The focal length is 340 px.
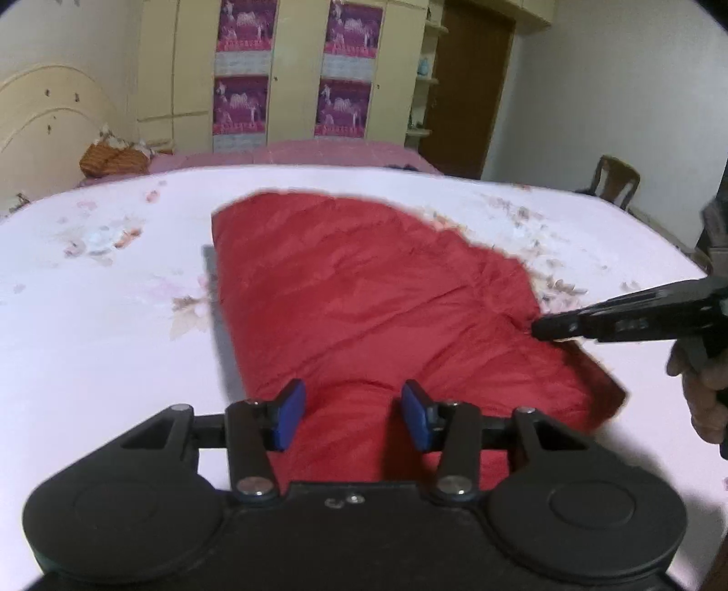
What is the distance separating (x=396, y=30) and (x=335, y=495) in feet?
8.87

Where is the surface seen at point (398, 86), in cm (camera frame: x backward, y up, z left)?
(-214.3, 166.8, -31.3)

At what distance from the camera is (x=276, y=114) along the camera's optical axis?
208.3 centimetres

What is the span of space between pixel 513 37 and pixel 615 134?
5.035ft

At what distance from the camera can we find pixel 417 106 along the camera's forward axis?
2658 mm

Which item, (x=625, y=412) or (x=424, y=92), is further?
(x=424, y=92)

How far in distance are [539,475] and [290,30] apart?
100.79 inches

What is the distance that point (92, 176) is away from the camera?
117.2 cm

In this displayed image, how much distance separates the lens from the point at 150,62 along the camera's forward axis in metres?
1.52

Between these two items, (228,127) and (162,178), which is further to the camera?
(228,127)

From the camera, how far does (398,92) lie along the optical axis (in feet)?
7.12

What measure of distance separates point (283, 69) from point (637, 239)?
2271mm

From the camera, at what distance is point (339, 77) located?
2010 millimetres

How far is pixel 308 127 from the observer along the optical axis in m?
2.21

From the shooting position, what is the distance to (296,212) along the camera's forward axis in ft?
0.86

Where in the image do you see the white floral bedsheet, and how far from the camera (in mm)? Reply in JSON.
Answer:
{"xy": [105, 328], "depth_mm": 222}

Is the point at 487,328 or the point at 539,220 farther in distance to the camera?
the point at 539,220

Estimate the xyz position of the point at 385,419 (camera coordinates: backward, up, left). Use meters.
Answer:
(-0.128, -0.044, -0.011)
